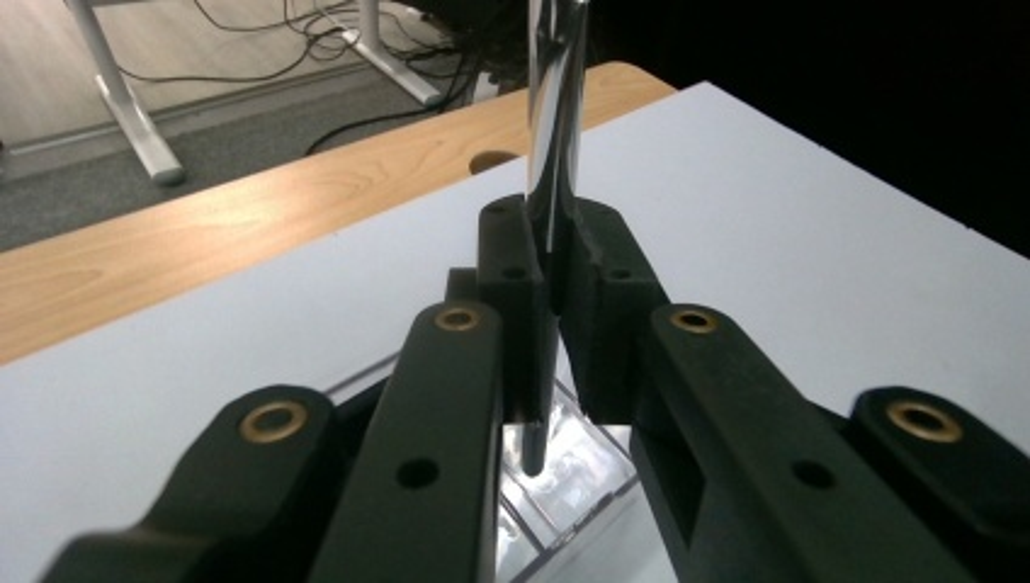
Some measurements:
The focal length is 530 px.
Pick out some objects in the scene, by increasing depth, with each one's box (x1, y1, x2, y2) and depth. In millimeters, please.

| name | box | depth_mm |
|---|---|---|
| white table leg | [66, 0, 185, 185] | 1226 |
| white table leg | [343, 0, 442, 107] | 1729 |

